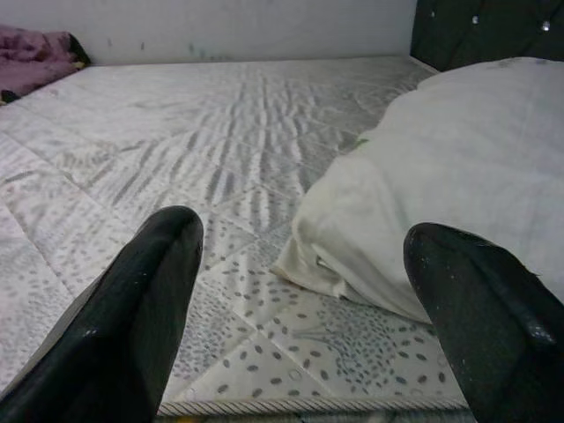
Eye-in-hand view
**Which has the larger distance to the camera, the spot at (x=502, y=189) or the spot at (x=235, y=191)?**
spot at (x=235, y=191)

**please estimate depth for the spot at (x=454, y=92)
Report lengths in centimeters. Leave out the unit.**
42.0

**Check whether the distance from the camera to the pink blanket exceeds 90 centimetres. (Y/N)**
Y

